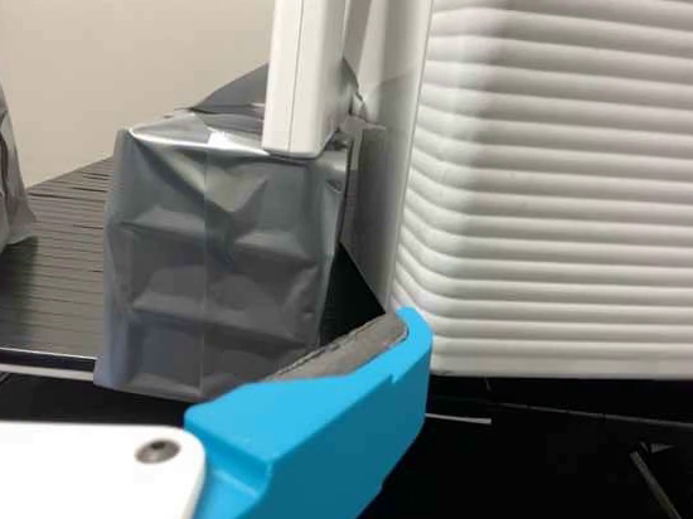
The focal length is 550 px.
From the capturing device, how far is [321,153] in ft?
0.625

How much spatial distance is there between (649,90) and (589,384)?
15.5cm

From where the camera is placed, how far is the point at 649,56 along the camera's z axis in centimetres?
16.7

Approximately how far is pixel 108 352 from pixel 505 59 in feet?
0.606

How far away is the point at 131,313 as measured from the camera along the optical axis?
8.59 inches

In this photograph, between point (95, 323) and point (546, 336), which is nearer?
point (546, 336)

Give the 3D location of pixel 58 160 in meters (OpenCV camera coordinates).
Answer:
(-0.414, -0.143, 0.788)

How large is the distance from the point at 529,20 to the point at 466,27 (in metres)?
0.018

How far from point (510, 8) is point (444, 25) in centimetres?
2.4

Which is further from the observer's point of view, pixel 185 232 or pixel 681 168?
pixel 185 232

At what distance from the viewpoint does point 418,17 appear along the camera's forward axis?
0.657 ft

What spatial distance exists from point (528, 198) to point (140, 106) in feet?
2.258

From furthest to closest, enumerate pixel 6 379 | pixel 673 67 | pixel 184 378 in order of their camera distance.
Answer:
pixel 6 379 > pixel 184 378 > pixel 673 67

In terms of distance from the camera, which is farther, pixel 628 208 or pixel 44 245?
pixel 44 245

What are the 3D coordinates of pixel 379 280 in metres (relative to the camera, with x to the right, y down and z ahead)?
(0.015, 0.009, 0.242)

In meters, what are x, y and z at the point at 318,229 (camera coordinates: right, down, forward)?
(-0.010, -0.011, 0.200)

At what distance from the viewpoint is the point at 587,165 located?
17.7cm

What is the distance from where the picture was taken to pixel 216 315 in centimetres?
21.6

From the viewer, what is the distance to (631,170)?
17.9 centimetres

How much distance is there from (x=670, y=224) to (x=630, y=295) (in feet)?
0.088

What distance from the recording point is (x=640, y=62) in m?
0.167

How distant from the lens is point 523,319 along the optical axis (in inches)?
7.60

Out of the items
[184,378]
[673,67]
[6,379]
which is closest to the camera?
[673,67]
